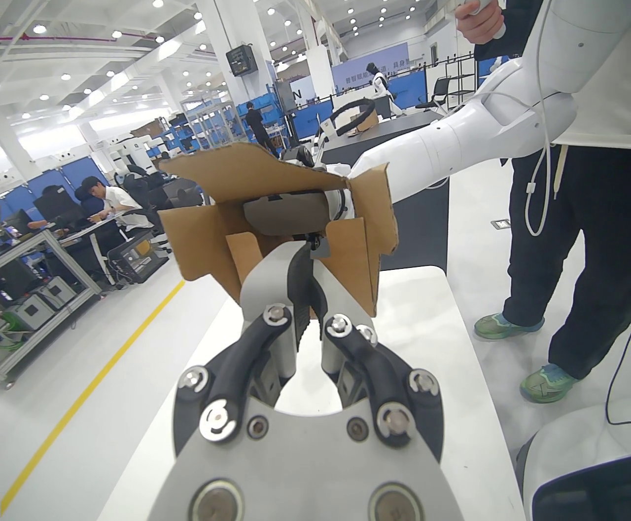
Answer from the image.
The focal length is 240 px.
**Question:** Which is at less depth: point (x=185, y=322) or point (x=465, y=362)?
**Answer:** Point (x=465, y=362)

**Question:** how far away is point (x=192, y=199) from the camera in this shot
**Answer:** 4.31 m

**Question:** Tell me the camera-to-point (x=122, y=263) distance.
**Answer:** 2.47 m

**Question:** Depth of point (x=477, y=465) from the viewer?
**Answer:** 0.26 m

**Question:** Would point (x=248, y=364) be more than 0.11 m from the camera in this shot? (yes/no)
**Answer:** No

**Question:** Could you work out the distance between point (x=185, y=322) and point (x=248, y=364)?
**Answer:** 2.01 m

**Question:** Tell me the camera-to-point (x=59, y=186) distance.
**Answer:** 2.14 m

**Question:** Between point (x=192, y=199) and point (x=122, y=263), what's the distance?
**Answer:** 2.19 m

